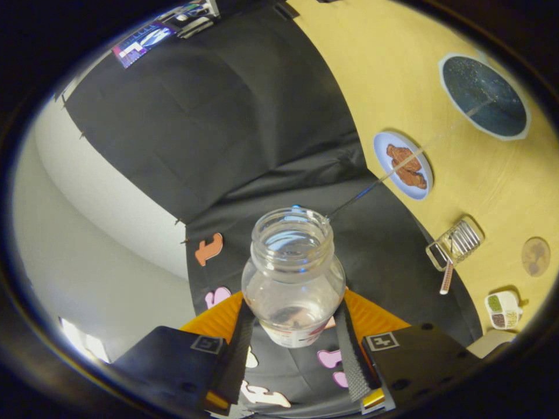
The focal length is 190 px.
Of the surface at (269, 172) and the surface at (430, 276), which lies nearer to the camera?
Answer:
surface at (430, 276)
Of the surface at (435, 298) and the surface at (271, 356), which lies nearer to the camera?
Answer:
surface at (435, 298)
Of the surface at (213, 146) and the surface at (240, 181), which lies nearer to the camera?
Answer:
surface at (213, 146)
